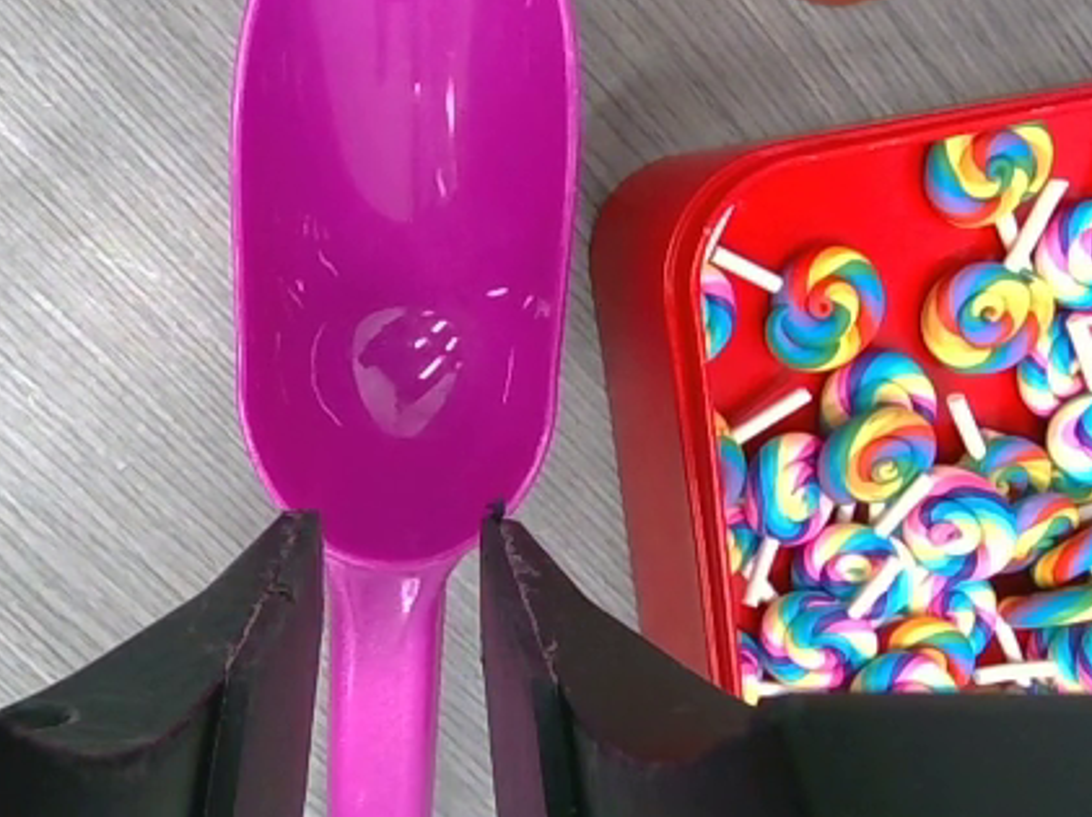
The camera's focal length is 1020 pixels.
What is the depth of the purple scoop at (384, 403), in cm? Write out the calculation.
Actual size ≈ 5.7 cm
Edge pixels: (239, 403), (556, 403)
Size in the image = 556 - 239 = 317 px
Depth = focal length × actual size / size in the image = 1020 × 5.7 / 317 = 18.3 cm
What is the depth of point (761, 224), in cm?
21.9
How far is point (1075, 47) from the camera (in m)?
0.22
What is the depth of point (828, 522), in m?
0.23
